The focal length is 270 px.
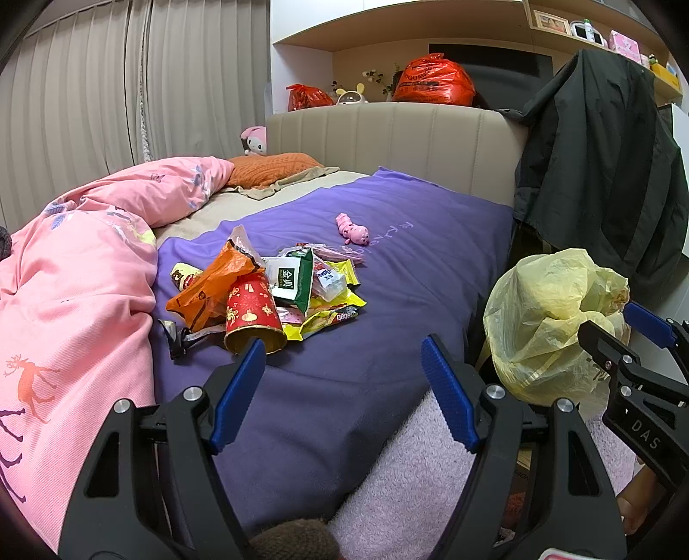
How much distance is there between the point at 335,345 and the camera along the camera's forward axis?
0.306 meters

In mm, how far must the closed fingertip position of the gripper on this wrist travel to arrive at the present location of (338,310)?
202

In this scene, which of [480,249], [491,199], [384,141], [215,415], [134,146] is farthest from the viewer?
[134,146]

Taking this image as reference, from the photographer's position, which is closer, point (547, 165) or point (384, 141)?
point (547, 165)

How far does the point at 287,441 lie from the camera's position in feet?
0.655

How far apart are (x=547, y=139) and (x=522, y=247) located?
64.4cm

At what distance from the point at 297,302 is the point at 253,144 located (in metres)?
2.168

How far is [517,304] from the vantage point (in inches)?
11.92

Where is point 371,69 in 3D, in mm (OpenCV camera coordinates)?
(210, -1434, 1419)

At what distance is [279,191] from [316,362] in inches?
31.54

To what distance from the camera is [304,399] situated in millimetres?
230

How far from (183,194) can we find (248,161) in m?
0.474

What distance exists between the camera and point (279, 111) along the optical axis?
1493mm

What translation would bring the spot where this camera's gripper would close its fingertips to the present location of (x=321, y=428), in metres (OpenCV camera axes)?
(-0.018, 0.101, 0.076)

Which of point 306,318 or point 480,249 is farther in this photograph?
point 480,249

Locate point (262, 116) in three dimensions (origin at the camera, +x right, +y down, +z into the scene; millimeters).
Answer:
(-739, -1485, 2065)

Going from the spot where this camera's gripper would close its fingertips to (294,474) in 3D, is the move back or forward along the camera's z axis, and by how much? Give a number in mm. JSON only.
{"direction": "forward", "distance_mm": 44}

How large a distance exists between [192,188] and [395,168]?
79.7cm

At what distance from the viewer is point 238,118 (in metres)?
1.917

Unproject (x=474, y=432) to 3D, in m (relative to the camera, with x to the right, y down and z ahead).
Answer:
(0.038, 0.045, 0.059)

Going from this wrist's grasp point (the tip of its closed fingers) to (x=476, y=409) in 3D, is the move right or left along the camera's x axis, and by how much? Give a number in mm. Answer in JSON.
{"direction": "right", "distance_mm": 41}

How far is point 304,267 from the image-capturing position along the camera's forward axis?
324mm

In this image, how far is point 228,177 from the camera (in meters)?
0.983

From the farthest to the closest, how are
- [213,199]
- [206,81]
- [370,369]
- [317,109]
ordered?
[206,81]
[317,109]
[213,199]
[370,369]

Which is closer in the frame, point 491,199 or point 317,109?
point 491,199

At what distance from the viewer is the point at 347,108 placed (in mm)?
1065

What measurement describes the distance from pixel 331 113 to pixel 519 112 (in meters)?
0.877
